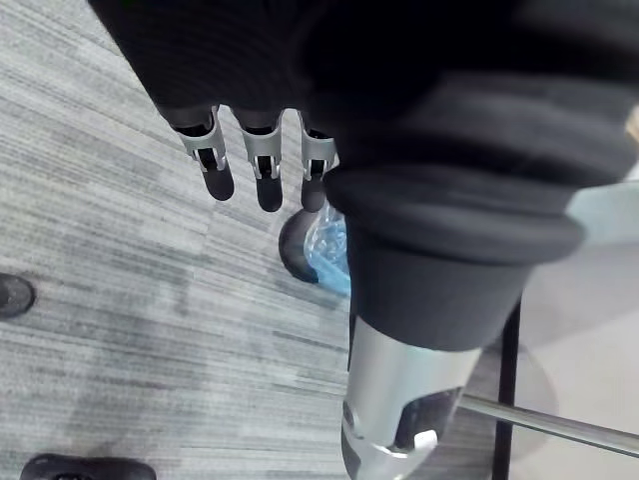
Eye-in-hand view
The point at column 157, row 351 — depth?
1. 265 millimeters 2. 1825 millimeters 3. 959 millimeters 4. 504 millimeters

4.

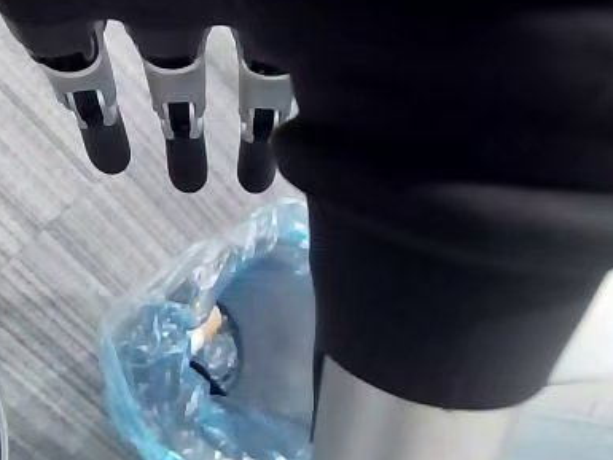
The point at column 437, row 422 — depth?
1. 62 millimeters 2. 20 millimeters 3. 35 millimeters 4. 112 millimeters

1.

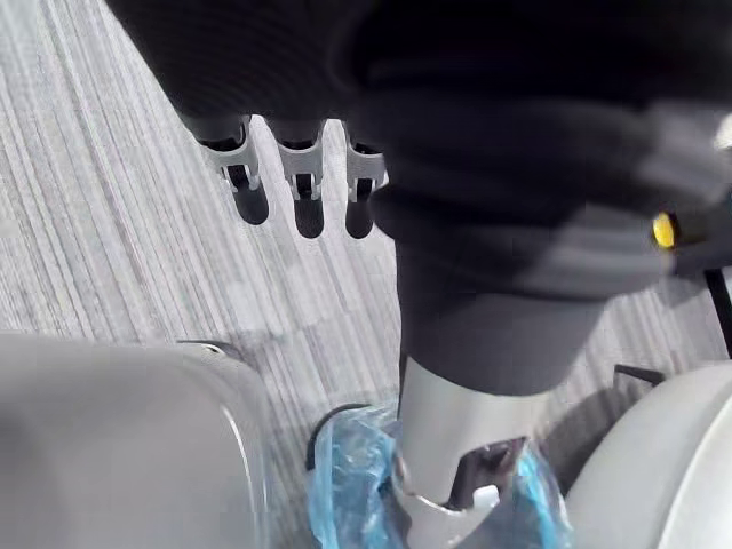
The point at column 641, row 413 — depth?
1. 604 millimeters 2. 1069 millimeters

1.

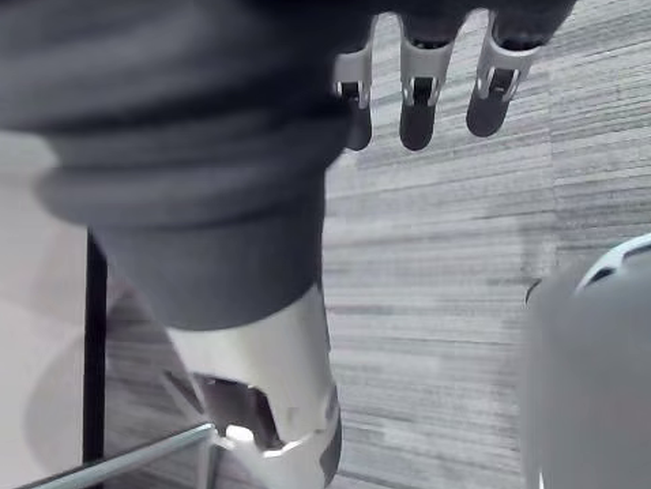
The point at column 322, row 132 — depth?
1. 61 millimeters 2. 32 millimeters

1.

